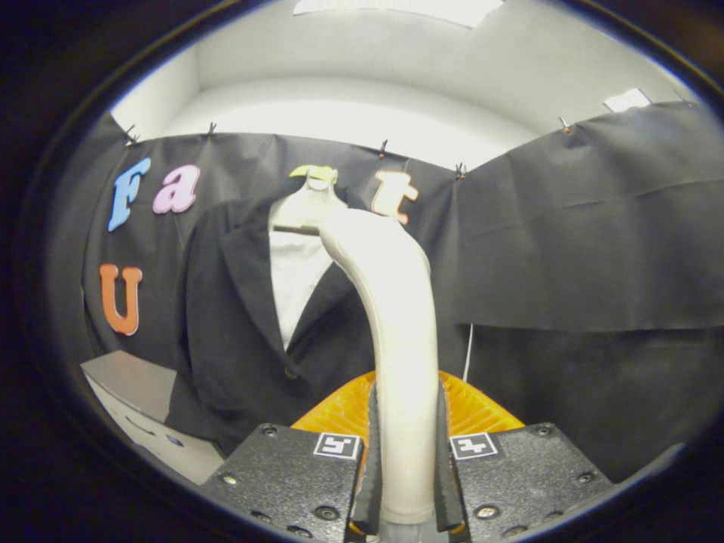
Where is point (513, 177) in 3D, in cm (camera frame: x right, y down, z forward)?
(48.7, -37.1, 63.9)

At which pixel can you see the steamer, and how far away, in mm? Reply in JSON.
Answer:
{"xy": [393, 302], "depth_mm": 118}

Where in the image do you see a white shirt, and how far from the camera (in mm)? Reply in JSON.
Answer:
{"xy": [296, 279], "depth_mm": 343}

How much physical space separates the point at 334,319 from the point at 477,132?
1984 millimetres

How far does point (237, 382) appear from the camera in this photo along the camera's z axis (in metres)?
0.279

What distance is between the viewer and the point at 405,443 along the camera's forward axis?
7.9cm

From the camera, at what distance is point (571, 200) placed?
42.7 cm

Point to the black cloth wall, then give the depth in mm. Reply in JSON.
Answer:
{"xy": [601, 225], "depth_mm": 344}

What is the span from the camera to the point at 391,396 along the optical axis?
0.317 ft

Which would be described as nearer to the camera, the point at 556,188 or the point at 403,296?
the point at 403,296

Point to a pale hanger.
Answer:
(307, 203)

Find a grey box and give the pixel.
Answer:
[129, 385]

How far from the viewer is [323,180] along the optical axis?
0.412 meters

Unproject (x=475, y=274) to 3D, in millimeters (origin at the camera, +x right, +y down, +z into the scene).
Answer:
(409, 14, 815)

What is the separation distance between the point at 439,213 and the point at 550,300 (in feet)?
2.095

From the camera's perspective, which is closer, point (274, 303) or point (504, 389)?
point (274, 303)

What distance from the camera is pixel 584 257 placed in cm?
39.5

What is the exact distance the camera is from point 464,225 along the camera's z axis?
90.2 centimetres

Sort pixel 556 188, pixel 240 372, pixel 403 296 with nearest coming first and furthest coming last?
1. pixel 403 296
2. pixel 240 372
3. pixel 556 188

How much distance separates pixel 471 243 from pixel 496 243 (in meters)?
0.135

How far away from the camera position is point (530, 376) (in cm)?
54.6

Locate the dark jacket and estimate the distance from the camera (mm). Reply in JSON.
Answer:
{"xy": [238, 324], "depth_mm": 297}

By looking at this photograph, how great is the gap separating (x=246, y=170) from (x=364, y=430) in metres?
0.964
